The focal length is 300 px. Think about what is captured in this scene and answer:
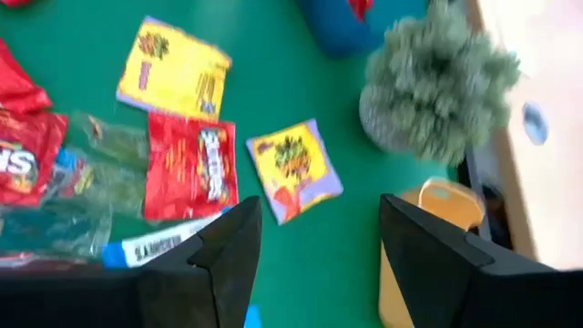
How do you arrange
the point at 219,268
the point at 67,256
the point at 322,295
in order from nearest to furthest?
1. the point at 219,268
2. the point at 67,256
3. the point at 322,295

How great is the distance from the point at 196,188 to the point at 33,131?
0.108 m

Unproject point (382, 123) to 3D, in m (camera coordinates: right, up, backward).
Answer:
(0.094, 0.041, -0.303)

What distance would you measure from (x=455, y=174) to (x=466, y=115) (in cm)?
20.2

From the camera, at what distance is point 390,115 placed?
284 mm

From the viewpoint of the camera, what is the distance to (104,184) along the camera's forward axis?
20.0 cm

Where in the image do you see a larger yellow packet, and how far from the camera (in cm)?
[174,73], 24.7 cm

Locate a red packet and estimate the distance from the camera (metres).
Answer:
[202,173], 0.234 metres

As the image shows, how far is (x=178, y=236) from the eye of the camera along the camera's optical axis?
214mm

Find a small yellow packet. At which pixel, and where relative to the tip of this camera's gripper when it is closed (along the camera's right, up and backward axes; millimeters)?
(296, 169), offset (-5, 13, -172)

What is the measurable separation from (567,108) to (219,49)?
0.744 meters

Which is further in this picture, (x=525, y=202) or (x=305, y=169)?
(x=525, y=202)

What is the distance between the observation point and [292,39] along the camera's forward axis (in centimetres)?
33.2

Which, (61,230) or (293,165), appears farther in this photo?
(293,165)

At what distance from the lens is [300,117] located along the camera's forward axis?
1.014ft

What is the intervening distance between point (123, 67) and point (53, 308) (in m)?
0.244

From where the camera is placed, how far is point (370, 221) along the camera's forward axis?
31.9 cm

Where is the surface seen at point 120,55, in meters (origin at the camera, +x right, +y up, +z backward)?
(-0.137, 0.087, -0.236)

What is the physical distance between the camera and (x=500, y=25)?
0.569m

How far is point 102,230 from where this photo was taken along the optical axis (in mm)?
198
